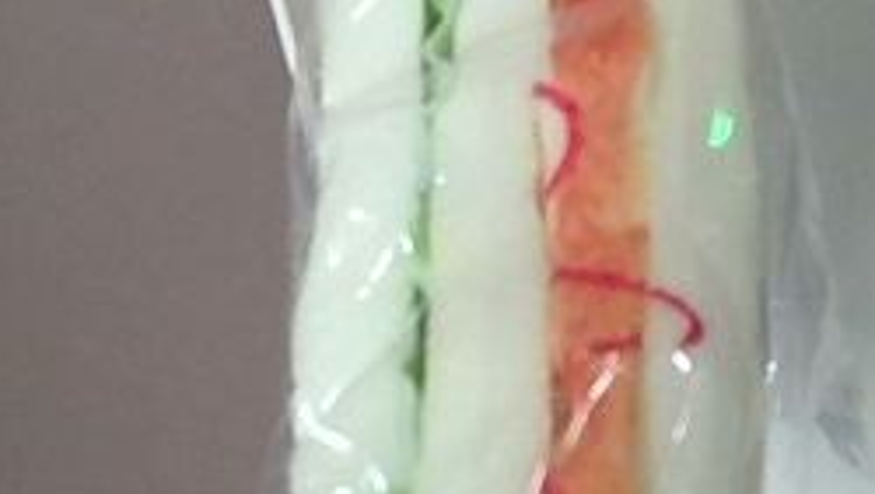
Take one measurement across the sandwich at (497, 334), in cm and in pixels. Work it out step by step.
True size ≈ 4.9 cm
Edge pixels: (291, 325), (767, 346)
Size in pixels = √((767 - 291)² + (346 - 325)²) = 476 px
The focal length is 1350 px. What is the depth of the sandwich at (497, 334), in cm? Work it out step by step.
Depth = focal length · true size / size in pixels = 1350 · 4.9 / 476 = 13.9 cm
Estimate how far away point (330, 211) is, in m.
0.148
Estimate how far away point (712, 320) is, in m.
0.132
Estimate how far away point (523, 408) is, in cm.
12.7
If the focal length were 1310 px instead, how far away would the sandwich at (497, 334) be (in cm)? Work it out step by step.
Depth = focal length · true size / size in pixels = 1310 · 4.9 / 476 = 13.5 cm
